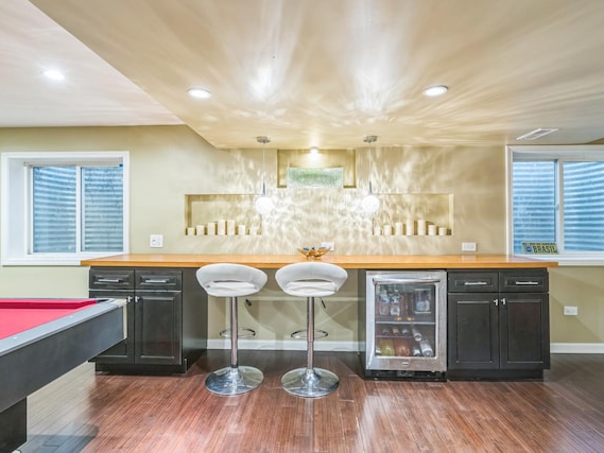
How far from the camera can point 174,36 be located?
54.6 inches

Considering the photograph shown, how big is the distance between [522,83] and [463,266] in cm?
133

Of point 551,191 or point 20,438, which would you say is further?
point 551,191

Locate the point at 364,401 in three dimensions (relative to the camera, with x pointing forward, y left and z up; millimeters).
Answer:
(2265, -439, -1227)

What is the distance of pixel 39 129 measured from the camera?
3381mm

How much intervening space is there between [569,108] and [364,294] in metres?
1.97

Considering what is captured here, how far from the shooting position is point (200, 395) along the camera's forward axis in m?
2.35

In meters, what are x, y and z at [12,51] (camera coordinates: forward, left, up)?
(1.90, 1.69, 1.02)

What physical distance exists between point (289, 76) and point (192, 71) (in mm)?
503

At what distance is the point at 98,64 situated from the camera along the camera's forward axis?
6.71 feet

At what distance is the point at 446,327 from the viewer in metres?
2.55

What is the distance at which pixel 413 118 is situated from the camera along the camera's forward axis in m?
2.40

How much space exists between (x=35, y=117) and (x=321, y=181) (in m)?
2.76

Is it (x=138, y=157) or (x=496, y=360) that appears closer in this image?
(x=496, y=360)

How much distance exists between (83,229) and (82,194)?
38 cm

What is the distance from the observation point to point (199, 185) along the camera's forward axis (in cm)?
334

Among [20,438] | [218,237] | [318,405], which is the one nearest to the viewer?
[20,438]

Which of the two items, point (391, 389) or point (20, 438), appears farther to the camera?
point (391, 389)

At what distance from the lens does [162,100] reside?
2059mm

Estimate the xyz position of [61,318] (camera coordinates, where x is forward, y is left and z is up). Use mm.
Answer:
(1399, 1037, -398)

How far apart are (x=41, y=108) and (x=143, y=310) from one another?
196 centimetres

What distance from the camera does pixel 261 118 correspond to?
93.9 inches

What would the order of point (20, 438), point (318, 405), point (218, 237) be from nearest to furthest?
point (20, 438) < point (318, 405) < point (218, 237)
